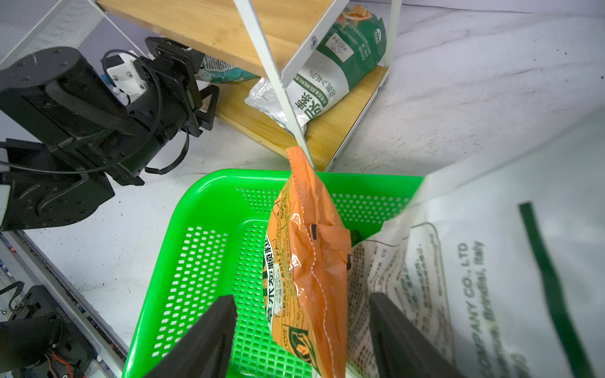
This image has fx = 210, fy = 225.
(1) Is the green basket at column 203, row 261 rightward of where the gripper currently is?
Solution: no
(2) Is the white bag at column 490, row 278 rightward of where the gripper currently is?
Solution: yes
(3) Sideways move to line up with the orange fertilizer bag at column 308, row 255, please. Report lengths in cm.
Solution: My estimate is 0.6cm right.
(4) What forward distance along the gripper's pointing direction separates the fingertips from the green basket in cm?
Solution: It's 14.5cm.
(5) How much more forward travel do the fingers need to be level with the orange fertilizer bag at column 308, row 255 in cm?
Solution: 4.5cm forward.
